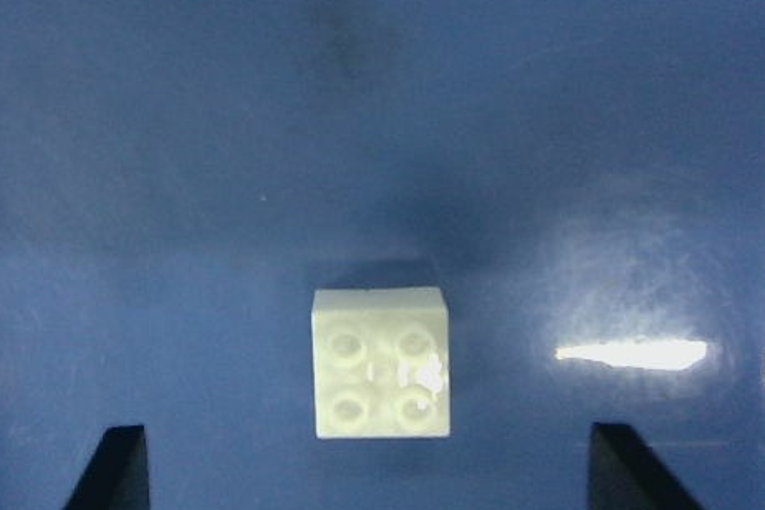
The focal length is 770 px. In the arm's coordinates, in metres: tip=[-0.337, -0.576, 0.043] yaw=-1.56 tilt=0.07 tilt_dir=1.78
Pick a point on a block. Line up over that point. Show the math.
Block: pixel (380, 341)
Spot straight below the gripper: (371, 386)
Offset right in the picture ≈ 0.002 m
Offset up in the picture ≈ 0.011 m
Picture right, in the arm's axes = (cos(yaw), sin(yaw)) = (cos(-1.56), sin(-1.56)) = (0.011, -1.000)
Picture up, in the arm's axes = (-sin(yaw), cos(yaw)) = (1.000, 0.011)
Move = offset right × picture right + offset up × picture up = 0.002 × (0.011, -1.000) + 0.011 × (1.000, 0.011) = (0.011, -0.002) m
Target = tip + move = (-0.337, -0.576) + (0.011, -0.002) = (-0.326, -0.578) m
Length of the move = √(0.011² + (-0.002)²) = 0.011 m
Lined up already (within 0.02 m)? 0.011 < 0.02, so yes
